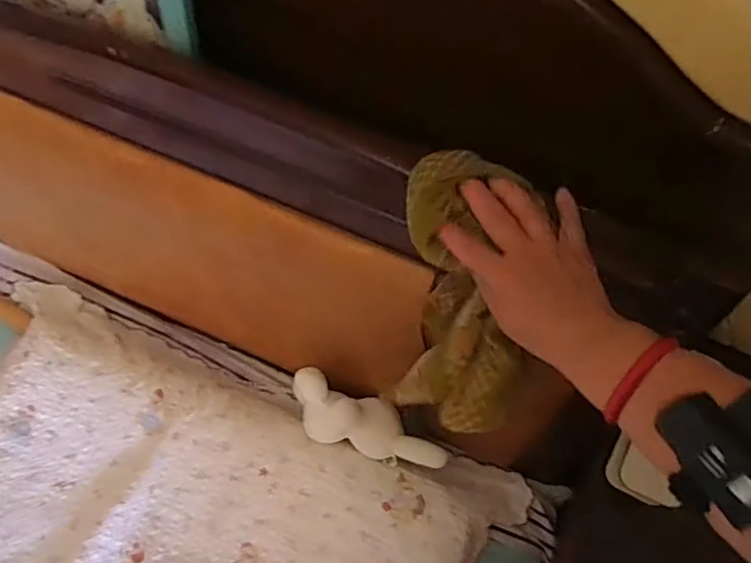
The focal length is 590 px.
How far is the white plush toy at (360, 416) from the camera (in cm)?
64.6
